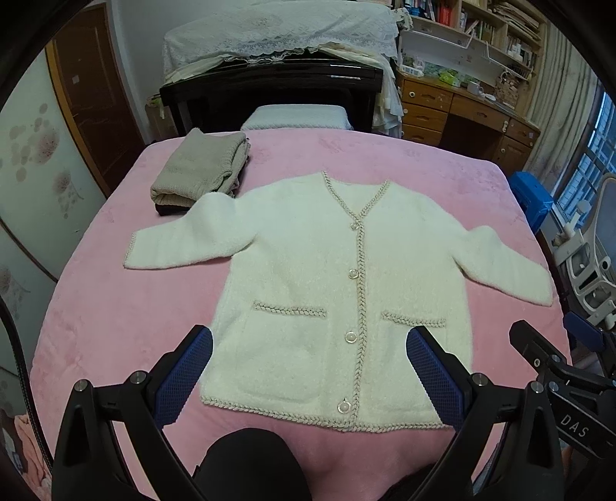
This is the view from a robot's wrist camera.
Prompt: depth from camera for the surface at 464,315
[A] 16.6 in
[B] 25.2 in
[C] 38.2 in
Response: [A]

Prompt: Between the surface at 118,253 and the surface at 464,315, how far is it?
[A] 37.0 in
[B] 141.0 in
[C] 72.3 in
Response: [A]

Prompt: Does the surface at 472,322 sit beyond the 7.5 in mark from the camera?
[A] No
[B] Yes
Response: [B]

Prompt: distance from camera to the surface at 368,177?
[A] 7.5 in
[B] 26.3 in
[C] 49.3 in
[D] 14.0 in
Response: [B]

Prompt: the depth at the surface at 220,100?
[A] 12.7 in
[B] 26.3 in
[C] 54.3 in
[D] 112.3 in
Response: [C]

